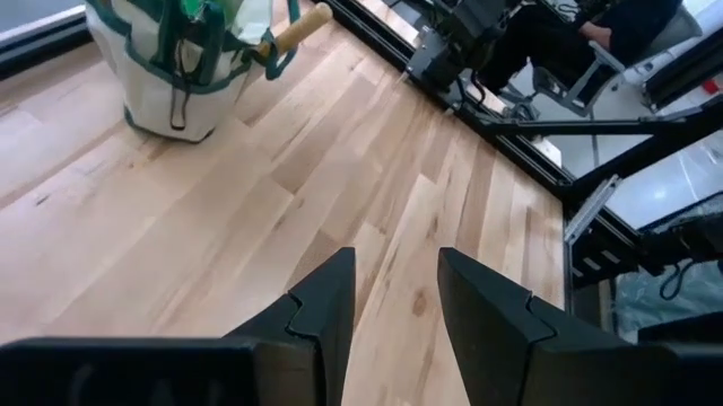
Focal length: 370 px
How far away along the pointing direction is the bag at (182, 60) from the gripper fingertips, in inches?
8.6
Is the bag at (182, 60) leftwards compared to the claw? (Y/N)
Y
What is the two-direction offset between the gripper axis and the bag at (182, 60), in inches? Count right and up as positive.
[-6.2, 2.6]
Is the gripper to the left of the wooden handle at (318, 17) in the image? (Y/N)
N
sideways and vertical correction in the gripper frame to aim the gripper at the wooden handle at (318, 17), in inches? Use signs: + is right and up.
[-2.1, 4.0]
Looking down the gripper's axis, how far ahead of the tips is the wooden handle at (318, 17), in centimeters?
26.4
